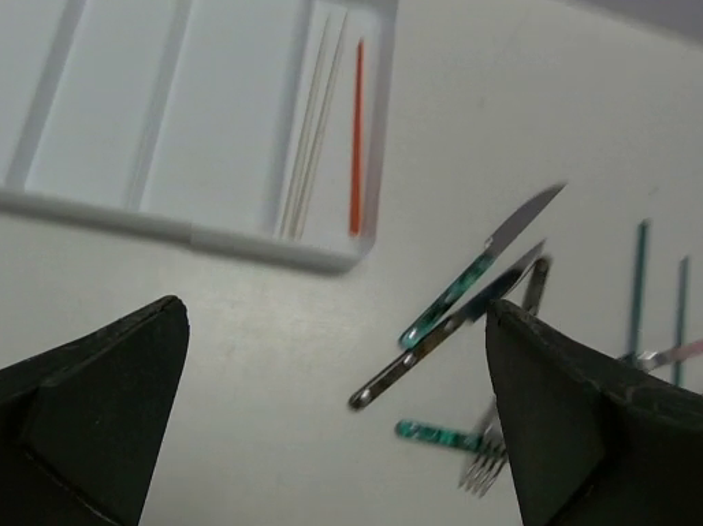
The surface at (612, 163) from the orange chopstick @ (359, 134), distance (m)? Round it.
0.27m
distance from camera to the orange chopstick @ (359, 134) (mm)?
469mm
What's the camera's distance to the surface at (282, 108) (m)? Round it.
0.45m
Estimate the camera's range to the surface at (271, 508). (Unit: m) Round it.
0.37m
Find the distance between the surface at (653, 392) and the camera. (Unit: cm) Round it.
8cm
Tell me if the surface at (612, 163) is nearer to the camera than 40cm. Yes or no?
no
